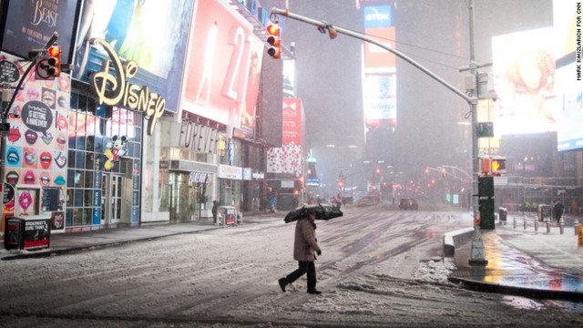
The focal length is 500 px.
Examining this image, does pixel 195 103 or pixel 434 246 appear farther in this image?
pixel 195 103

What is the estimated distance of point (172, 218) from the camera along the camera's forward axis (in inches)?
1518

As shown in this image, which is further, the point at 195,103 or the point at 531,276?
the point at 195,103

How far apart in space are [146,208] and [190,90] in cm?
1066

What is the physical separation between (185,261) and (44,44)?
1407 cm

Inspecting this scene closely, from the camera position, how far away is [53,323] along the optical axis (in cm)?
746

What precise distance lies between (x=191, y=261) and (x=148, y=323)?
7993 millimetres

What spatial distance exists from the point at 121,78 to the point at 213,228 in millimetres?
10681

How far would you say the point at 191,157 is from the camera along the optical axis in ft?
139

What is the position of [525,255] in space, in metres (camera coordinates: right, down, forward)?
(7.75, 3.04, 16.64)

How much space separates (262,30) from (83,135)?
29911 millimetres

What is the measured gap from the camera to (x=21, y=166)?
75.5 feet

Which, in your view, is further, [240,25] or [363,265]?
[240,25]

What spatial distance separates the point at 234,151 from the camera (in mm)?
56438

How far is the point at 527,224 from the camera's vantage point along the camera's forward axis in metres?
36.9

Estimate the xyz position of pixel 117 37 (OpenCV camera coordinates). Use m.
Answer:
(-10.02, -7.28, 28.97)

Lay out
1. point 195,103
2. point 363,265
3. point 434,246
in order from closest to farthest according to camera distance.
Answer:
point 363,265, point 434,246, point 195,103

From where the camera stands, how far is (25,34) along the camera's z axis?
21.7 meters

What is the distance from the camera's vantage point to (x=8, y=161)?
2241 cm

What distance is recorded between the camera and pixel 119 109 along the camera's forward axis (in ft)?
104

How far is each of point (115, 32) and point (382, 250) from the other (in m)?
19.8

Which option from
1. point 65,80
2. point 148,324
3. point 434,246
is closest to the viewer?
point 148,324

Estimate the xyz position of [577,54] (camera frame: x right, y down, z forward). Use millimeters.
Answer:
(16718, -6405, 29281)
